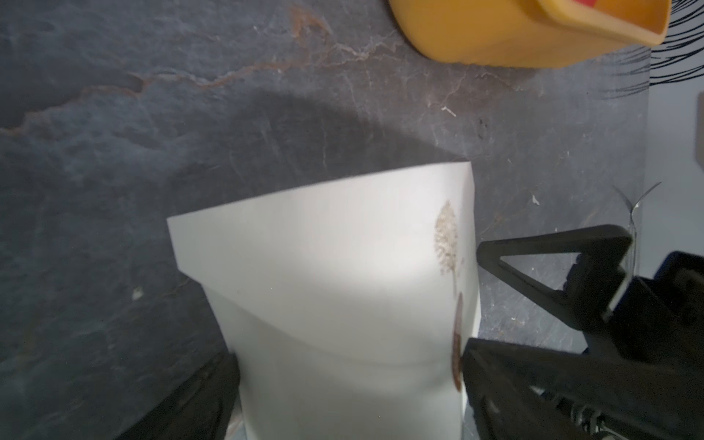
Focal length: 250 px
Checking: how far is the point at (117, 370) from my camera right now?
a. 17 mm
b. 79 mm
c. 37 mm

b. 79 mm

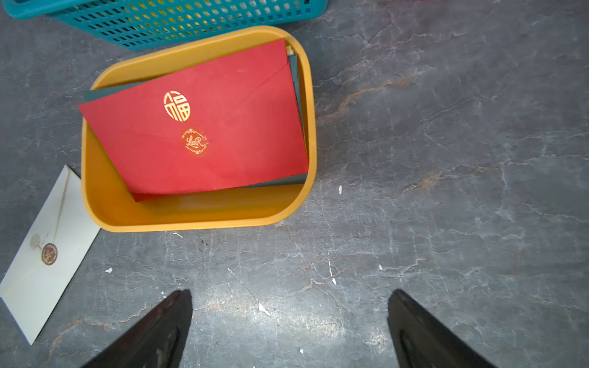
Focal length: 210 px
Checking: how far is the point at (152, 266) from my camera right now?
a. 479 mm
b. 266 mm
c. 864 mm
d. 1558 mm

b. 266 mm

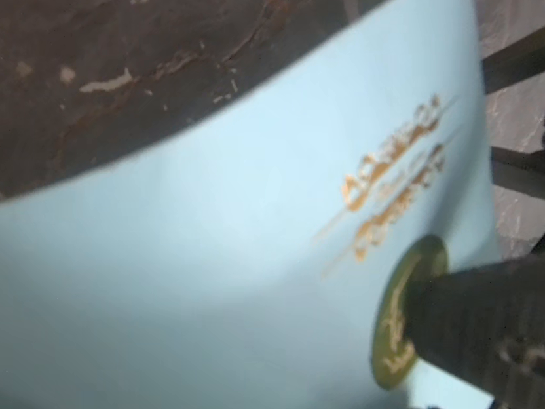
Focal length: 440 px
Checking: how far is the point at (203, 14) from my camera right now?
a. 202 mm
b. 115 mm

b. 115 mm

